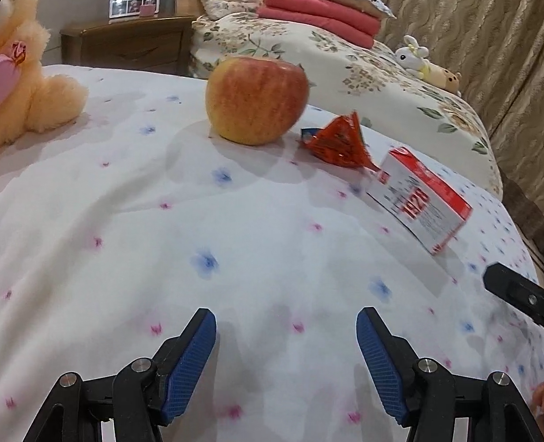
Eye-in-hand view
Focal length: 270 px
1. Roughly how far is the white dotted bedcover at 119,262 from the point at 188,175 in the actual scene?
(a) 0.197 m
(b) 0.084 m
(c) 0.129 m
b
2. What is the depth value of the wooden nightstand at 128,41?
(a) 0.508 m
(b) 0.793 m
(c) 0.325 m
b
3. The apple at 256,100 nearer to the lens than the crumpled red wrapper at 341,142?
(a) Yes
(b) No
a
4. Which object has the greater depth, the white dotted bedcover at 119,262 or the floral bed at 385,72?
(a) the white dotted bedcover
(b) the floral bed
b
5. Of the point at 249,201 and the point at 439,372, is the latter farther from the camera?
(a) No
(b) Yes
a
